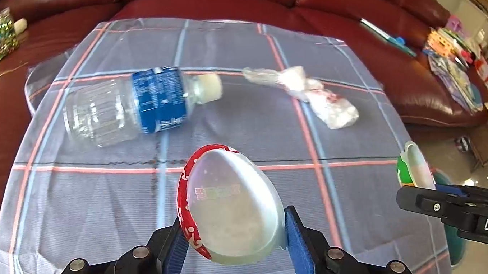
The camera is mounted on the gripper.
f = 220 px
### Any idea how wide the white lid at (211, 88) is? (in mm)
23 millimetres

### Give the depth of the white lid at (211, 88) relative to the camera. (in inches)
8.5 inches

